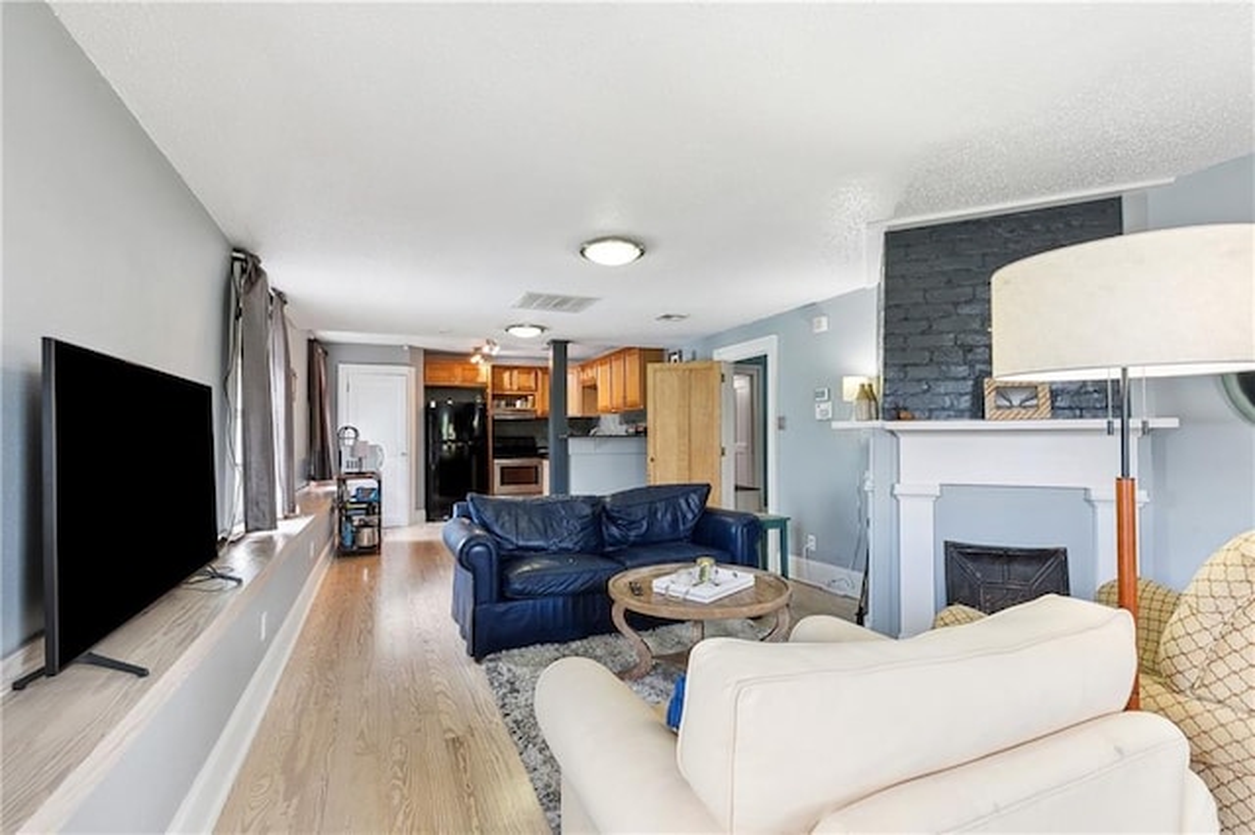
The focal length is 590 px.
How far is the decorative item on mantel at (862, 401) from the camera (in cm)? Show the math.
Edges: (860, 375), (860, 421)
Actual size ≈ 30.7 cm
Size in the image = 421 - 375 = 46 px
Distance = focal length * actual size / size in the image = 590 * 30.7 / 46 = 393.8 cm
